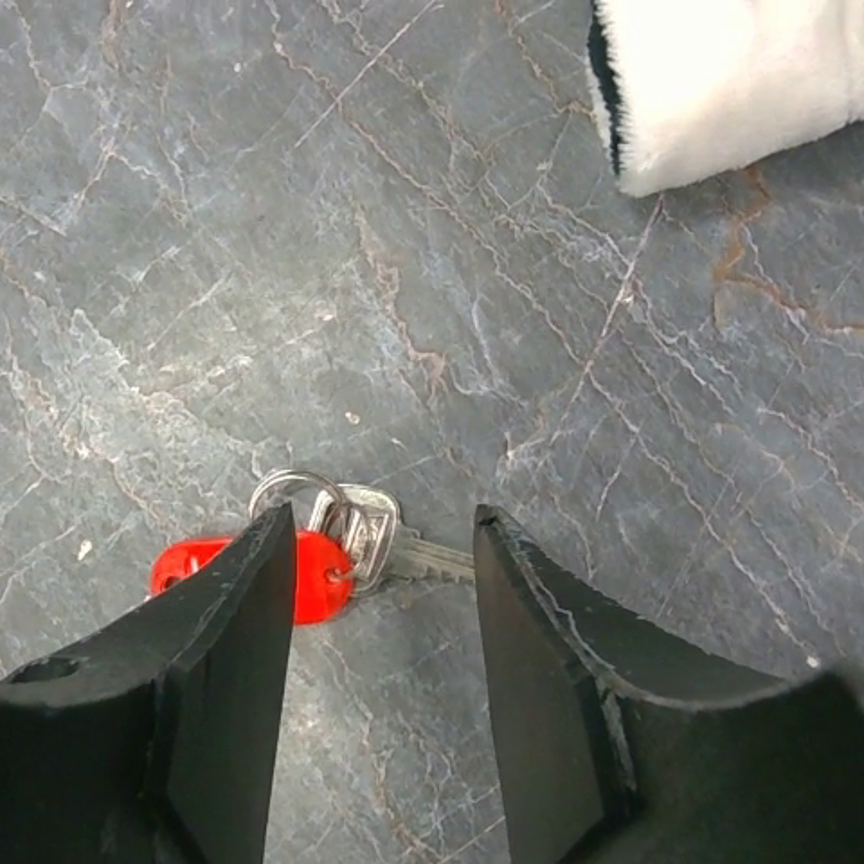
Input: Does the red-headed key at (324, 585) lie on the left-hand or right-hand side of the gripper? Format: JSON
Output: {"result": "left"}
